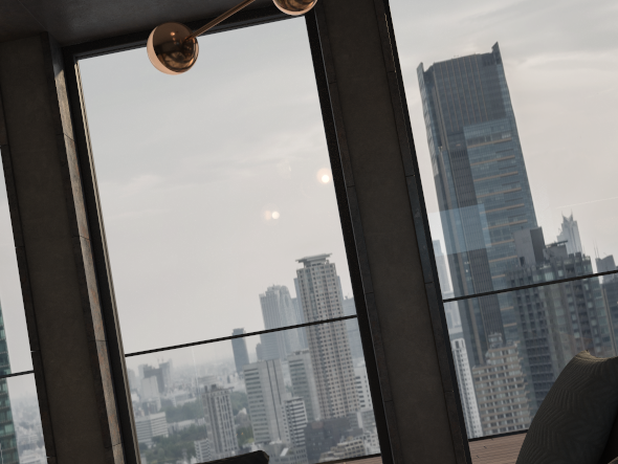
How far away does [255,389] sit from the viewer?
5.36m

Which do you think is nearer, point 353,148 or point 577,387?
point 577,387

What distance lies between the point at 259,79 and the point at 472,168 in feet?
4.49

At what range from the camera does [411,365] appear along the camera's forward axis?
16.6ft

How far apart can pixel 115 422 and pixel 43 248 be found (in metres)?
1.08

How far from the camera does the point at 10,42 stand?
5.41 m

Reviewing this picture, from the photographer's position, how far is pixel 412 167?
5180mm

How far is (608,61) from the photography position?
550 cm

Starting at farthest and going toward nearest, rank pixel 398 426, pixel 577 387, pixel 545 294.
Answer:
1. pixel 545 294
2. pixel 398 426
3. pixel 577 387

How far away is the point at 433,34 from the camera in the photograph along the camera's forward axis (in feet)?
18.3

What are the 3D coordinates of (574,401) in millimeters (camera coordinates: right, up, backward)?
(733, -469, -2553)

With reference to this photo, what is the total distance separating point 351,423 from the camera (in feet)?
17.4

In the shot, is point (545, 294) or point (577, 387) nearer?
point (577, 387)

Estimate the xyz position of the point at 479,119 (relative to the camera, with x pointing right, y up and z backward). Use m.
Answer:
(0.99, 0.65, -5.50)

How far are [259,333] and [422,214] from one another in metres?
1.18

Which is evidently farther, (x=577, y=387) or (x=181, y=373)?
(x=181, y=373)

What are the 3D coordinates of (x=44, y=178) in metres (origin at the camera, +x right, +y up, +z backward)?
(-1.52, 0.31, -5.30)

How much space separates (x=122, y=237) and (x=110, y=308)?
433 mm

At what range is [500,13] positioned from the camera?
5.57 m

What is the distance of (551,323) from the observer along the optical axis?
533cm

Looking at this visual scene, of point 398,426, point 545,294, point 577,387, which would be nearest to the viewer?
point 577,387

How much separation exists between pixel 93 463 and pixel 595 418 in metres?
3.36

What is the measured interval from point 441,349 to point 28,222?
2.44m
